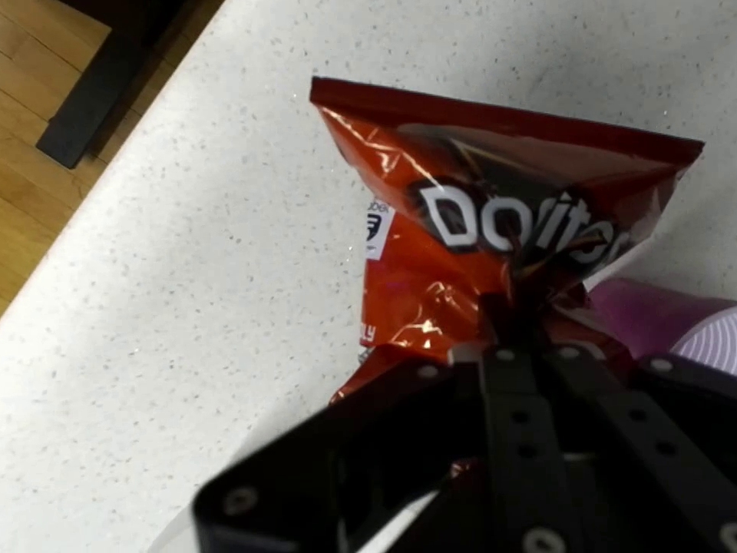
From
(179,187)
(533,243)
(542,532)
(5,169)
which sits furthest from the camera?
(5,169)

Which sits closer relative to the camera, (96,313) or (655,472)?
(655,472)

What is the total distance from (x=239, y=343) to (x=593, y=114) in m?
0.246

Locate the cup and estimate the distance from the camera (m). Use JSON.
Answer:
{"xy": [636, 315], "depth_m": 0.283}

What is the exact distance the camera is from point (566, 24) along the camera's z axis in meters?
0.308

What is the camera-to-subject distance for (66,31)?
46.62 inches

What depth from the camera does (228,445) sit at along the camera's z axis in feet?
1.140

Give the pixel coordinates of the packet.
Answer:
(406, 299)

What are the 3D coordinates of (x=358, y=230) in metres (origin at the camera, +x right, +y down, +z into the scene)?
(-0.005, -0.027, 0.323)

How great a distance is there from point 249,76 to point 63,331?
17.3cm

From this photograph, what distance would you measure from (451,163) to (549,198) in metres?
0.025

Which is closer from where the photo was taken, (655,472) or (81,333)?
(655,472)

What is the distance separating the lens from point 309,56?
0.982 ft

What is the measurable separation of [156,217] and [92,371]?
0.096 metres

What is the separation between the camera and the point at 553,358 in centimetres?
12.5

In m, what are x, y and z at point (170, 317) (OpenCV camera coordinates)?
(-0.112, 0.023, 0.326)

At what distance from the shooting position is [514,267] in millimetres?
144

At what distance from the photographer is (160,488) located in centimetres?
35.0

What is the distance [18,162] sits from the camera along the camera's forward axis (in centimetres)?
122.6
